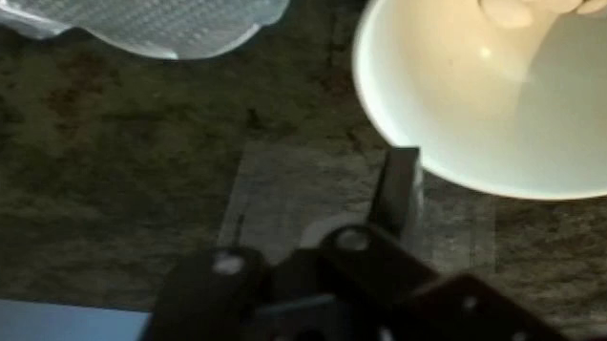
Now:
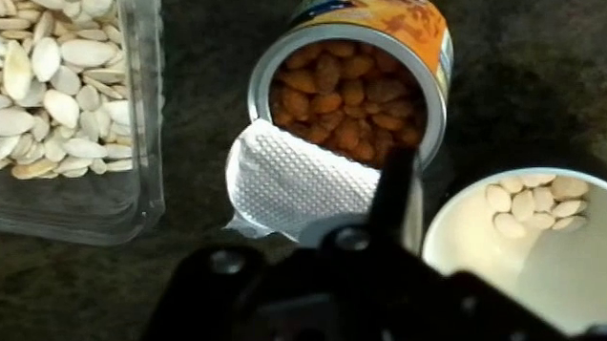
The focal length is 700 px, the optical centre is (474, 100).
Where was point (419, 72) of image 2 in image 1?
out of view
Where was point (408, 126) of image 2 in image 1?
out of view
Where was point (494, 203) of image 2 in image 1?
out of view
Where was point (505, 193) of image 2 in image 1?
out of view
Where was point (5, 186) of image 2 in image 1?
out of view
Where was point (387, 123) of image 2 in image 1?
out of view
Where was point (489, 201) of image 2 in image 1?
out of view
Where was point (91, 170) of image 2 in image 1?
out of view
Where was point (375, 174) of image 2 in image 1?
out of view
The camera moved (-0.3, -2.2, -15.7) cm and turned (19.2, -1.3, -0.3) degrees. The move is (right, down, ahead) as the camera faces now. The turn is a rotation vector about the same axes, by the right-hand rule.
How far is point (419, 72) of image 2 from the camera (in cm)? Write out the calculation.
In image 1: out of view, so can't triangulate
Depth ~ 29.1 cm
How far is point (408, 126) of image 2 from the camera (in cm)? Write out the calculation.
In image 1: out of view, so can't triangulate
Depth ~ 32.0 cm
